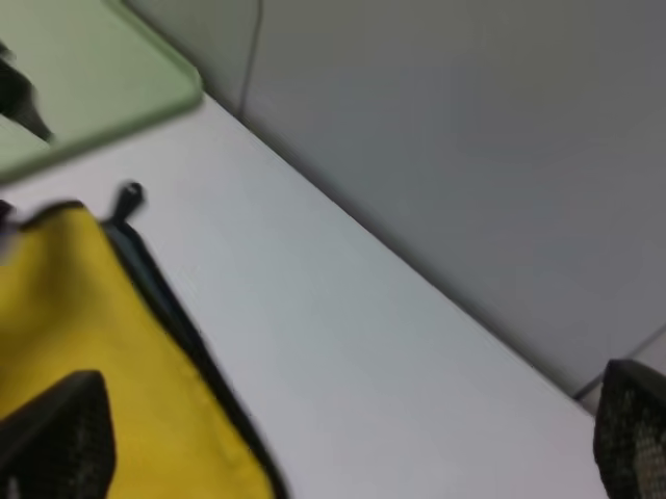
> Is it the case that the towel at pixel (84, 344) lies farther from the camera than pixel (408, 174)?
no
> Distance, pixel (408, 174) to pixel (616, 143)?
15.8 centimetres
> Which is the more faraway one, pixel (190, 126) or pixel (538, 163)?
pixel (190, 126)
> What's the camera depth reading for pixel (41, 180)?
44.2 centimetres
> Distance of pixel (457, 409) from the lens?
43.2 centimetres
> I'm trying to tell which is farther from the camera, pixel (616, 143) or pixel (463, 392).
pixel (463, 392)
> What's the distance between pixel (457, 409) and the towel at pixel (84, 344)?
24.2 centimetres
